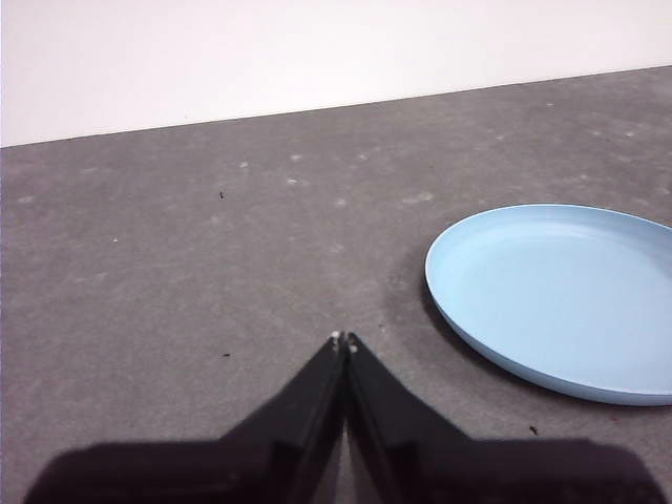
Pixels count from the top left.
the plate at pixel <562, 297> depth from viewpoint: 33 cm
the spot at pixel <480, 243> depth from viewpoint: 38 cm
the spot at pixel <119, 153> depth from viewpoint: 63 cm
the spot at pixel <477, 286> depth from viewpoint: 34 cm
